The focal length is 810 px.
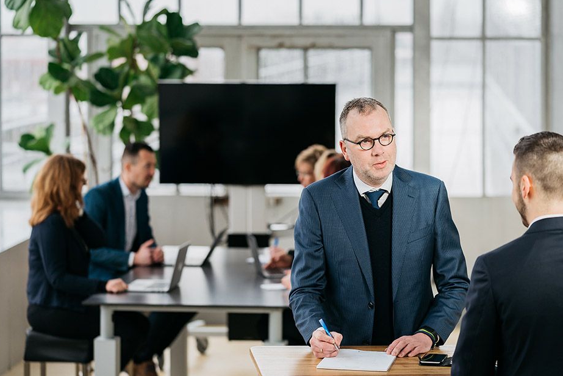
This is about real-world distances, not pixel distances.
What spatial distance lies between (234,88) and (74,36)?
1.38 m

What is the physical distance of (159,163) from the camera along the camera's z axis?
20.8 ft

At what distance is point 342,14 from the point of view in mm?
6970

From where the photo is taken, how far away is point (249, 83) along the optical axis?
6.22m

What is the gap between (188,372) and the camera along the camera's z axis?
5738 mm

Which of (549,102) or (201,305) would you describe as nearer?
(201,305)

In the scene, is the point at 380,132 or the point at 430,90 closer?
the point at 380,132

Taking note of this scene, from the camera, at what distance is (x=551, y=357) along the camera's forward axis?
6.06 feet

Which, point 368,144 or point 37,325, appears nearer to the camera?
point 368,144

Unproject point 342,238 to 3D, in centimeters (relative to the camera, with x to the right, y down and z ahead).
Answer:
(19, 16, 255)

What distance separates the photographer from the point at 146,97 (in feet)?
20.6

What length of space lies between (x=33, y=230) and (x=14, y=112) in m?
3.02

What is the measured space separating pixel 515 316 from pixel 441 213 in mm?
746

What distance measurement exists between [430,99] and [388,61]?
1.58 ft

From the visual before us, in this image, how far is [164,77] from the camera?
6241mm

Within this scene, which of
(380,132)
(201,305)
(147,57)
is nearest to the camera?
(380,132)

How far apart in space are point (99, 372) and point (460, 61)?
14.2 ft

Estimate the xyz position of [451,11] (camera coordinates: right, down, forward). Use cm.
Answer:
(146, -152, 691)

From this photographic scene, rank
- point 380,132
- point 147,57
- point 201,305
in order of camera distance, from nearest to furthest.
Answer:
point 380,132 → point 201,305 → point 147,57

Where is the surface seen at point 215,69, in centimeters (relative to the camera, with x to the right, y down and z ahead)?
(-57, -103, 700)

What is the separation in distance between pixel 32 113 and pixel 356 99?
511 cm

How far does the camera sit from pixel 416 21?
6.86 m

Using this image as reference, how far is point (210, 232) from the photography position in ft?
23.0
